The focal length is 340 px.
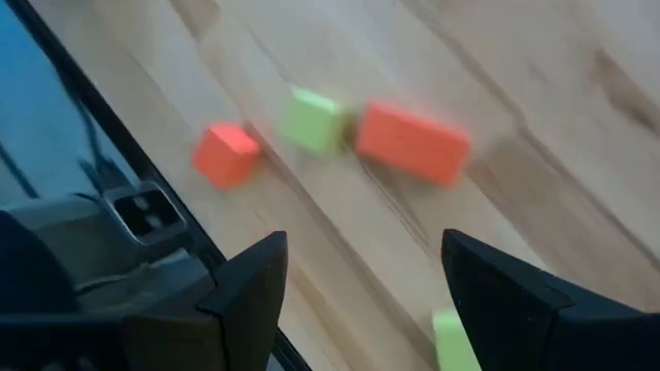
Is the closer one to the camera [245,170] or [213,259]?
[245,170]

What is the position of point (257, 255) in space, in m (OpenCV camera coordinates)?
(-0.020, 0.018, 0.086)

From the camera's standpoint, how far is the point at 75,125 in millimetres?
295

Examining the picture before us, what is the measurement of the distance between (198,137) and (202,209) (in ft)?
0.188

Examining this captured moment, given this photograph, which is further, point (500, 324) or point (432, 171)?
point (432, 171)

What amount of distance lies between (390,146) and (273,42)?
0.107 m

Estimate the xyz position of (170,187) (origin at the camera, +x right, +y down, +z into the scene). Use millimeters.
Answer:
(-137, 1, 275)

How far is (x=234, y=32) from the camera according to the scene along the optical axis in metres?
0.231

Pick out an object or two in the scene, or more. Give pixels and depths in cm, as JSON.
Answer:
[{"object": "orange bar", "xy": [413, 142], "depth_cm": 18.9}, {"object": "orange cube", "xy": [225, 155], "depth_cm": 21.7}, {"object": "yellow-green cube", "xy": [312, 121], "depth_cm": 19.2}]

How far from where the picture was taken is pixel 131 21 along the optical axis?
260mm

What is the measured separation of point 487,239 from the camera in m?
0.198

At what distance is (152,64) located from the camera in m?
0.260

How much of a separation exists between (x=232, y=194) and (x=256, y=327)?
0.625 feet

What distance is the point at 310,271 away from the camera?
9.56 inches

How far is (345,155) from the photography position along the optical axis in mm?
219

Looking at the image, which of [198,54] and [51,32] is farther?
[51,32]

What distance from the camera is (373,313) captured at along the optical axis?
0.232 metres
